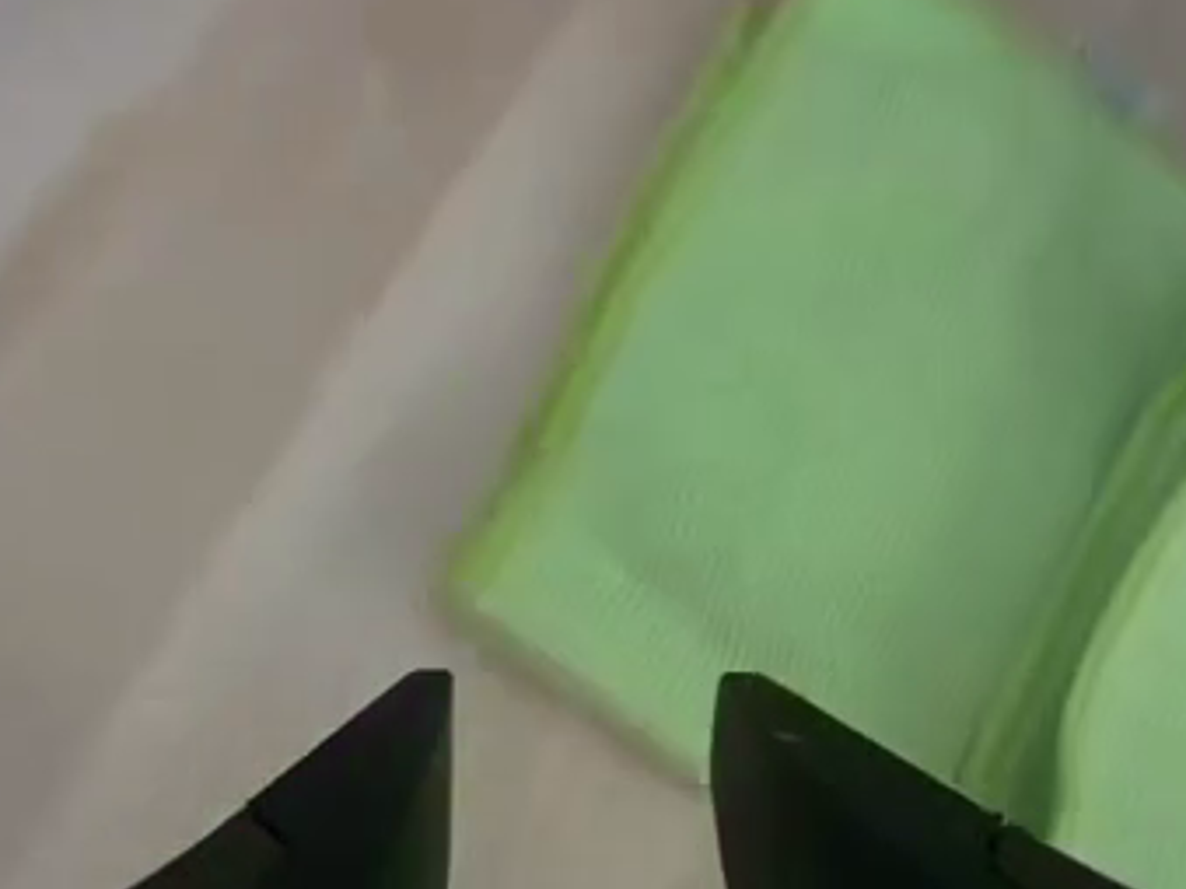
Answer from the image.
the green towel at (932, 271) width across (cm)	10
